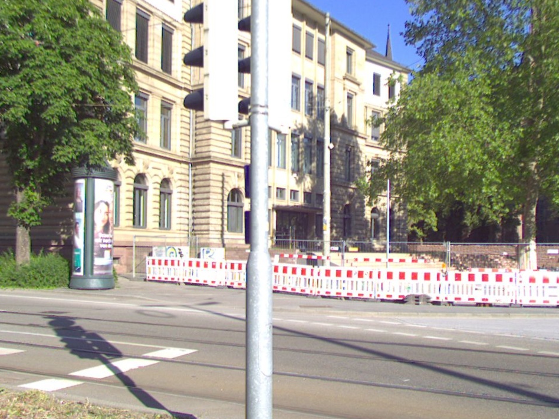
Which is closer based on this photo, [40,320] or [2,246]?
[40,320]

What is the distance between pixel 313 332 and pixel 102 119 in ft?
55.9

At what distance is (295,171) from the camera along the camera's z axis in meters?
45.2

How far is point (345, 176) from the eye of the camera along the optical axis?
5114 centimetres

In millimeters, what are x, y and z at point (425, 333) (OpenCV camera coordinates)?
(2791, 2329, 11357)

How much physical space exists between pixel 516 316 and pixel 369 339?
6909 mm

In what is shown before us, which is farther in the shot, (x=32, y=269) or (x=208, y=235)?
(x=208, y=235)

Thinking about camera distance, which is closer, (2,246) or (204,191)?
(2,246)

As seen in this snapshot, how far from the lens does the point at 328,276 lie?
804 inches

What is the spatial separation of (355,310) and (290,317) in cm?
209

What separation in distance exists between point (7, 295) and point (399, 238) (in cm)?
4428

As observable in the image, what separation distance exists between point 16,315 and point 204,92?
446 inches

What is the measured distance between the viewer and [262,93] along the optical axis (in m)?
3.43

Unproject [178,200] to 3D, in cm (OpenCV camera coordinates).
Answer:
(-624, -52, 3605)

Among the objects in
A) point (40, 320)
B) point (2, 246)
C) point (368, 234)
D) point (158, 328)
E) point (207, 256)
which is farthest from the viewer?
point (368, 234)

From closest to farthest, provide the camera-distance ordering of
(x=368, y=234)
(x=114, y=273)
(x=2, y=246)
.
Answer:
(x=114, y=273), (x=2, y=246), (x=368, y=234)

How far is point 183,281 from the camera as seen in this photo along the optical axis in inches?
958

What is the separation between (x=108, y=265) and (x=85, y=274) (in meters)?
0.92

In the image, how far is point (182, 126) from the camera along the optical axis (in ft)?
120

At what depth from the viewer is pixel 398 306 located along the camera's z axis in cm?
1798

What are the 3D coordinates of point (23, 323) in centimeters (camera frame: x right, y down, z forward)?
(-511, 221, 1140)

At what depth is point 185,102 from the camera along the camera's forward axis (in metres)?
3.60

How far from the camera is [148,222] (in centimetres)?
3347
